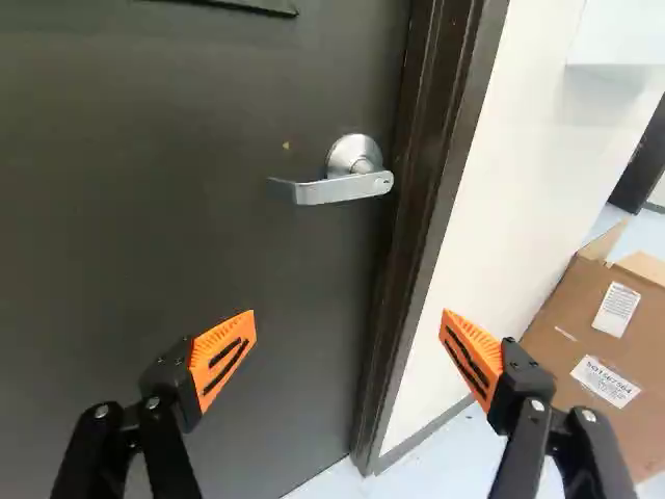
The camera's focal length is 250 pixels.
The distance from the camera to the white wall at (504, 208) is 43 cm.
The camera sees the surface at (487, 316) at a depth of 66 cm.
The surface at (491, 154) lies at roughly 35 cm from the camera.
